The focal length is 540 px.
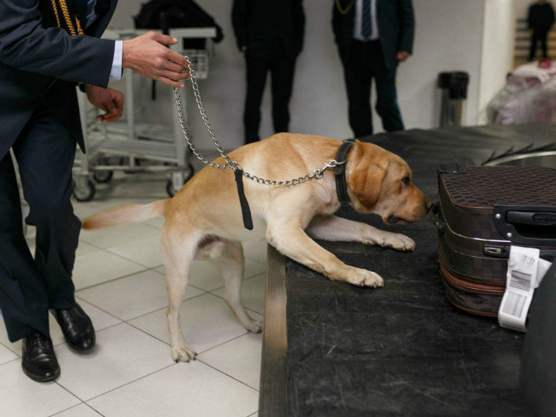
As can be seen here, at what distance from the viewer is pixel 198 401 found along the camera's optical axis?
1.64 m

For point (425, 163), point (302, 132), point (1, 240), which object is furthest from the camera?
point (302, 132)

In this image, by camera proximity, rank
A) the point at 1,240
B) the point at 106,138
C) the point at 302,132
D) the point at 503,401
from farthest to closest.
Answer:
the point at 302,132 → the point at 106,138 → the point at 1,240 → the point at 503,401

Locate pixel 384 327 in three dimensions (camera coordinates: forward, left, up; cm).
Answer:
(131, -26, -29)

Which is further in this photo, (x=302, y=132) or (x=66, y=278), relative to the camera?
(x=302, y=132)

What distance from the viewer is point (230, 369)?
1.83 meters

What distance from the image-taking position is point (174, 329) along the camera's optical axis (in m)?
1.92

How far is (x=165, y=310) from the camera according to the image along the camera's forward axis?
91.0 inches

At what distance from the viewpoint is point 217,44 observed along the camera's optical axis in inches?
224

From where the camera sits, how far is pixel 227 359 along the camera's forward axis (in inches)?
74.8

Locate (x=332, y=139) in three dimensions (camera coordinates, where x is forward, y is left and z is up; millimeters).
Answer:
(1838, -186, 234)

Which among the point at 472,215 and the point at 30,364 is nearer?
the point at 472,215

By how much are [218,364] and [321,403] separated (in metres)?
0.90

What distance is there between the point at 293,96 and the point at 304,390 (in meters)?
5.05

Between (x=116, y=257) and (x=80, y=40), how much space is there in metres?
1.66

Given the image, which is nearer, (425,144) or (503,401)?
(503,401)

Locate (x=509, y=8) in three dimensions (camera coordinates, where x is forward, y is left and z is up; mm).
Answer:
(7258, -3096, 2669)

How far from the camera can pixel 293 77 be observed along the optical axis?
5.52m

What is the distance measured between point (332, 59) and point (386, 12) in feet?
5.17

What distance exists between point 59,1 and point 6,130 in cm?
43

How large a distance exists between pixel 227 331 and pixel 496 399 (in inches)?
49.0

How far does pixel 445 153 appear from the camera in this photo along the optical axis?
3254mm

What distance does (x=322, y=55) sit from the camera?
5711 millimetres
